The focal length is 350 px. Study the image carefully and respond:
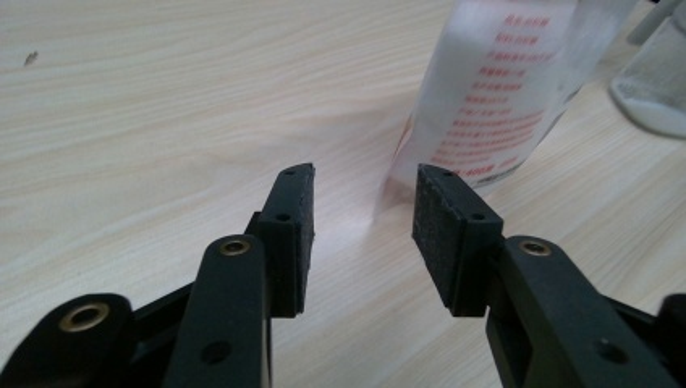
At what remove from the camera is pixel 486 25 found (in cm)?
11.2

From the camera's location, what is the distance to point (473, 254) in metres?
0.080

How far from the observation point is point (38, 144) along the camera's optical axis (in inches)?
7.32

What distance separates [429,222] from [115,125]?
193mm

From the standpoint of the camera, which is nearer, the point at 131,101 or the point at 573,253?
the point at 573,253

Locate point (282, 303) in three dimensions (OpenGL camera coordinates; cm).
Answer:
(-1.5, -2.6, -8.5)

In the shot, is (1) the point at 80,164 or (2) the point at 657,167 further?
(2) the point at 657,167

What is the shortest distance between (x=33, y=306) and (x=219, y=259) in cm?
12.4

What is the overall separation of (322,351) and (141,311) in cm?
9.3

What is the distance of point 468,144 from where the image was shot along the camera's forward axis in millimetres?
153

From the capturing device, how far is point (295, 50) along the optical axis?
0.905ft

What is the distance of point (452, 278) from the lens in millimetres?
84

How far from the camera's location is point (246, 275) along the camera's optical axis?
0.219 feet

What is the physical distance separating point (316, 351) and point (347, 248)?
5.1 centimetres

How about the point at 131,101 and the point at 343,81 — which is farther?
the point at 343,81

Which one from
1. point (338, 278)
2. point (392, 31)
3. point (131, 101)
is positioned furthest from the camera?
point (392, 31)

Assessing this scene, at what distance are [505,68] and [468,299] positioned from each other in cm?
8.4

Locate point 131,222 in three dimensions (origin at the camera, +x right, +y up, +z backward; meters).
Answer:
(-0.101, -0.013, -0.168)

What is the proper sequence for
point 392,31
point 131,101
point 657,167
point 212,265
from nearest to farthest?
point 212,265, point 131,101, point 657,167, point 392,31

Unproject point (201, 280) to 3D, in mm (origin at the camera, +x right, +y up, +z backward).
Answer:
(-26, -16, -65)

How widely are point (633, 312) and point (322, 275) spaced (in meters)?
0.120

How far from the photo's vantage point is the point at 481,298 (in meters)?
0.084

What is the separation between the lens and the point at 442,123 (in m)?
0.143
